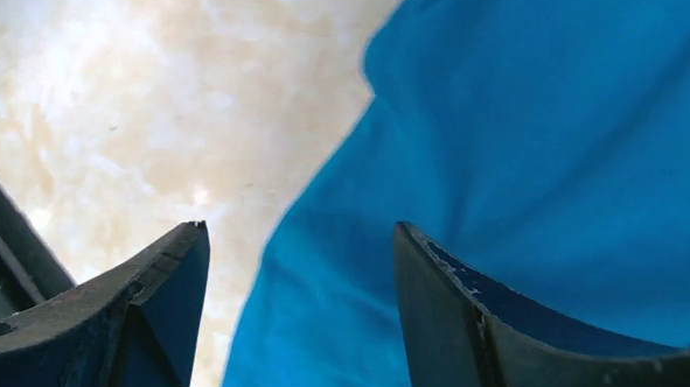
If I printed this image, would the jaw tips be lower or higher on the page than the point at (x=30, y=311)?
In the image, the jaw tips appear higher than the point at (x=30, y=311).
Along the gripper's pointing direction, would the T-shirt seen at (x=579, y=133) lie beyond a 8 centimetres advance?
No.
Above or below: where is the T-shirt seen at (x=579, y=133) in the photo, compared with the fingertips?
The T-shirt seen at (x=579, y=133) appears above the fingertips in the photo.
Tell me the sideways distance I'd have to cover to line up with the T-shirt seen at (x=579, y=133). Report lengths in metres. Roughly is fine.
My estimate is 0.10 metres to the right.
